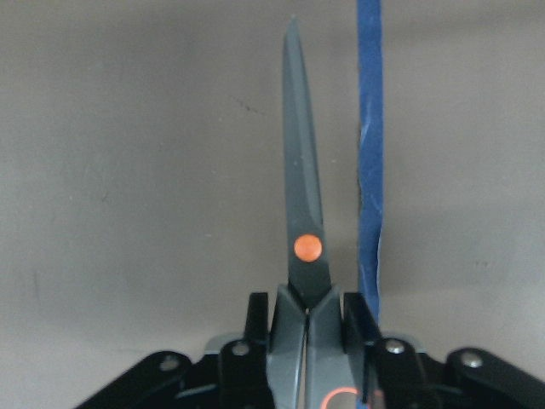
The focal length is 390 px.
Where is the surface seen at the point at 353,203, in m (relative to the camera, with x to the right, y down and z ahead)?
(0.034, 0.000, 0.175)

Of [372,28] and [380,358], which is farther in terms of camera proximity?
[372,28]

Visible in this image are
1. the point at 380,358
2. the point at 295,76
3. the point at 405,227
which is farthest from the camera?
the point at 405,227

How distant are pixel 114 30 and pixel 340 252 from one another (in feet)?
0.445

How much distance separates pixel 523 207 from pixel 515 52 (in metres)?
0.067

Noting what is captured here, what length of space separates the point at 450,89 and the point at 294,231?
9.1 centimetres

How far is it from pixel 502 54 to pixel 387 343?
13.0cm

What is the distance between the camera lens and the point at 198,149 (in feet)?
0.561

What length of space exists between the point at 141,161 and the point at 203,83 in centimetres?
4.3

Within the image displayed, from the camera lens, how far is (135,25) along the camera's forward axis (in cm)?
16.3

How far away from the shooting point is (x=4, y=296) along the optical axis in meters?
0.181

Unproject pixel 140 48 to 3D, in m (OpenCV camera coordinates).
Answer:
(-0.057, -0.065, 0.165)

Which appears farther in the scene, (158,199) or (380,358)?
(158,199)

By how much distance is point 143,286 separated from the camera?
18.1 centimetres

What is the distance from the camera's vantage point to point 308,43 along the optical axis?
16.4 centimetres

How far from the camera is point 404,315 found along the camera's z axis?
183 millimetres

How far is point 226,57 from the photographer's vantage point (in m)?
0.165

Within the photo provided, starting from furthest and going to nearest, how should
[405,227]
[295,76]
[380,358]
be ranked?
[405,227] → [295,76] → [380,358]

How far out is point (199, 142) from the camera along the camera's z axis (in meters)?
0.171

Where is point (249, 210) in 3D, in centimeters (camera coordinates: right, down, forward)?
(-1.2, 0.3, 17.5)

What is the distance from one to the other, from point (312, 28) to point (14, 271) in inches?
6.72

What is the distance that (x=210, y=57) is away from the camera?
165mm
